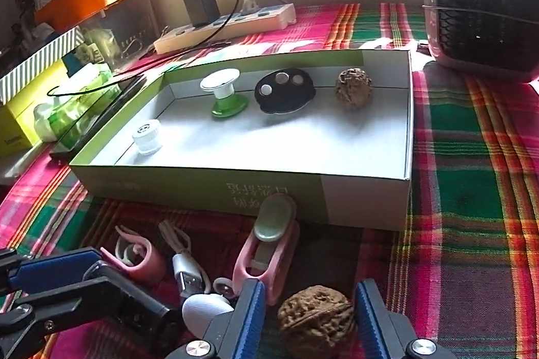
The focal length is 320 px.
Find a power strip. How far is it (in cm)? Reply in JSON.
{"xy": [273, 18], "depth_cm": 39.6}
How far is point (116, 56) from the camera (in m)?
0.502
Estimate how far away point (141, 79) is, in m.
0.359
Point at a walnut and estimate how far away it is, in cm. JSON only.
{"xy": [315, 318], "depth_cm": 10.8}
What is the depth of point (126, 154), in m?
0.246
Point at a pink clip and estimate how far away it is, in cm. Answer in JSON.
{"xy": [136, 258], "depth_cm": 15.5}
